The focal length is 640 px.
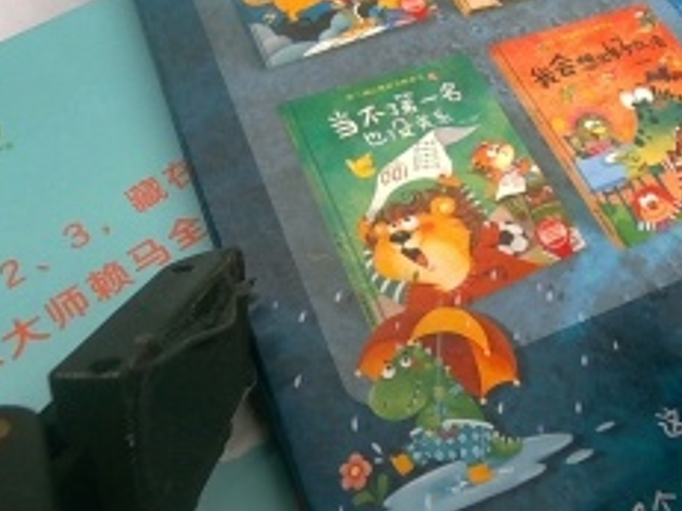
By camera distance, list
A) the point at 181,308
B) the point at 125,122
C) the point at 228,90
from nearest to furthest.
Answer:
the point at 181,308
the point at 228,90
the point at 125,122

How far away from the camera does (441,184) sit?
102 mm

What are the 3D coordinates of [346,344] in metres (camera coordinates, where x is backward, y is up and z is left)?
(-0.091, -0.012, -0.001)

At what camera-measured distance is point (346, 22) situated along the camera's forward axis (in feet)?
0.41

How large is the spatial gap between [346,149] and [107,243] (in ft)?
0.16

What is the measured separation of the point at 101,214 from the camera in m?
0.12

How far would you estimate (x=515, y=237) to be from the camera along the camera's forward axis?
0.10 metres

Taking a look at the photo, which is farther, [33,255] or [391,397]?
[33,255]

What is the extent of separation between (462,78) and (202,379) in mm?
72

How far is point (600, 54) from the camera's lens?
119mm

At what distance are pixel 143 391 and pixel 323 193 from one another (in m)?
0.05

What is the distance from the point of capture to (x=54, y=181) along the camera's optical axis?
0.13 metres

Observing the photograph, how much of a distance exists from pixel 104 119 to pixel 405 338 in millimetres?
82

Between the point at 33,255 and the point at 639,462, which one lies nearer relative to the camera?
the point at 639,462

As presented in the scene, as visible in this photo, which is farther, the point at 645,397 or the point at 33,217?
the point at 33,217

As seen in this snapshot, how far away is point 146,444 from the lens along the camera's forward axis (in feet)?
0.21

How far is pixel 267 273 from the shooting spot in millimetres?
97

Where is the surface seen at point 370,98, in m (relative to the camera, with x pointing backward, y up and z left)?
(-0.112, 0.028, -0.005)

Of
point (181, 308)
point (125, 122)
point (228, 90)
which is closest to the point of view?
point (181, 308)

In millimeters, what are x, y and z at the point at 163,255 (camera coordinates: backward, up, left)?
(-119, 0, 31)

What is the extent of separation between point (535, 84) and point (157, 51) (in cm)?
7.0

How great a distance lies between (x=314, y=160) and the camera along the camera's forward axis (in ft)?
0.35

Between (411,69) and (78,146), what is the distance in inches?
2.65
